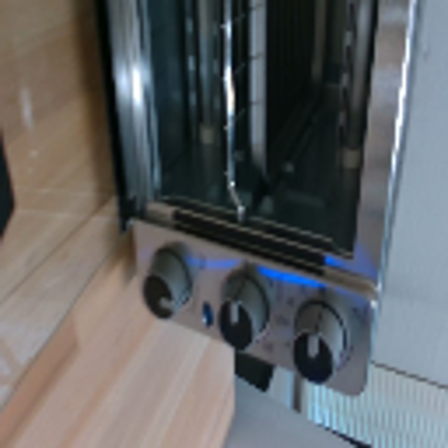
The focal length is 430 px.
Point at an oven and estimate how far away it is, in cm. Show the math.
Pixel: (267, 232)
Opposite edges: (120, 197), (390, 197)
Apparent size = 390 − 120 = 270 px
Physical size ≈ 20.3 cm
Depth = focal length × physical size ÷ apparent size = 430 × 20.3 ÷ 270 = 32.3 cm
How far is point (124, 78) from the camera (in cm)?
32.4
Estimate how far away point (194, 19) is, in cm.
38.5
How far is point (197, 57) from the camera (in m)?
0.40
